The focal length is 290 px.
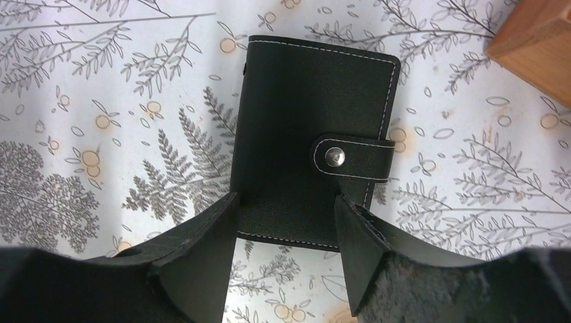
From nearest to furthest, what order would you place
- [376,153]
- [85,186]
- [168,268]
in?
[168,268] < [376,153] < [85,186]

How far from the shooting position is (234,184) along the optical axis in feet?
0.507

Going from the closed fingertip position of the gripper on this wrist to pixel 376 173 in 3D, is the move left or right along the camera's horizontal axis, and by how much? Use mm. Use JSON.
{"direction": "right", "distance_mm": 45}

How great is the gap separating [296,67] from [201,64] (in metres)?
0.058

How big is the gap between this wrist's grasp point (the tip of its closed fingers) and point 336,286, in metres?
0.066

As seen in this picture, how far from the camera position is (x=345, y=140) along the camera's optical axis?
0.143 metres

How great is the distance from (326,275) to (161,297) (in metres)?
0.127

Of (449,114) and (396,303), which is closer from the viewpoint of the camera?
(396,303)

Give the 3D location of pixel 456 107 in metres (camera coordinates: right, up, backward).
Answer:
(0.090, 0.031, -0.155)

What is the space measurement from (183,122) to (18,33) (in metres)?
0.112

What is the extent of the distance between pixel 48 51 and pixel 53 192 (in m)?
0.085

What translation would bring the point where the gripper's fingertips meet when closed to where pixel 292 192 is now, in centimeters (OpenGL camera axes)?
(0.3, 0.4, -0.2)

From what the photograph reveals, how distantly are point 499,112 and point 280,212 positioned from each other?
0.128m

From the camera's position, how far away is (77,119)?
6.83 inches

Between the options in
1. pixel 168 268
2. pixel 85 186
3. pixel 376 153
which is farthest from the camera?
pixel 85 186

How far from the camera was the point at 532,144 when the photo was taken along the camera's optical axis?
15.4 centimetres

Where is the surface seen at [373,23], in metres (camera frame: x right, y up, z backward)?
(0.045, 0.075, -0.154)

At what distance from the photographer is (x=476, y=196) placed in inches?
6.28

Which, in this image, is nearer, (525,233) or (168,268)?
(168,268)

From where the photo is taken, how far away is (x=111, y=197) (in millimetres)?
178

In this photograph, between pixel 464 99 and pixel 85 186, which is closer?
pixel 464 99

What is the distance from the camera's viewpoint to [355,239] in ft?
0.348

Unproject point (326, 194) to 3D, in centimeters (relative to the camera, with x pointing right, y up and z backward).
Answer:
(2.0, -1.5, -15.1)

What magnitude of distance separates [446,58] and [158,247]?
0.161 m

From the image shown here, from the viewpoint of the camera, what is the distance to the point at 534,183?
15.6 centimetres

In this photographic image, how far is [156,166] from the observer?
0.173 metres

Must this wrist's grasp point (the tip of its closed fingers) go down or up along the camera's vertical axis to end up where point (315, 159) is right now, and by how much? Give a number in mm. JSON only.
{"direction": "up", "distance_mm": 21}
